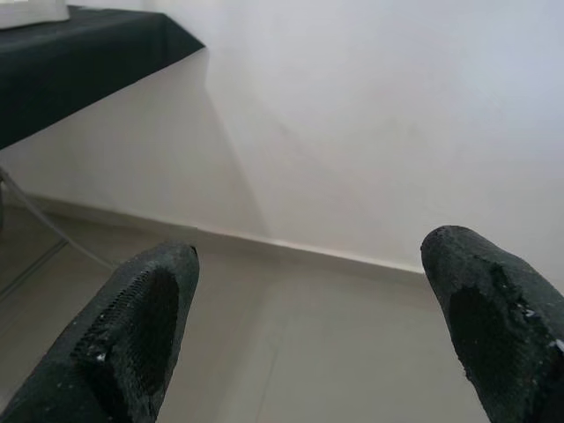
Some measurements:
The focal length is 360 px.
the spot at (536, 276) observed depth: 69 millimetres
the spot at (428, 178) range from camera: 885 millimetres
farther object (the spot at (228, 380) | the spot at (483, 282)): The spot at (228, 380)
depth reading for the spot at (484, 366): 73 millimetres
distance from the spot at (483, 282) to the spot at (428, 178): 878 millimetres
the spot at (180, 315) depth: 86 millimetres
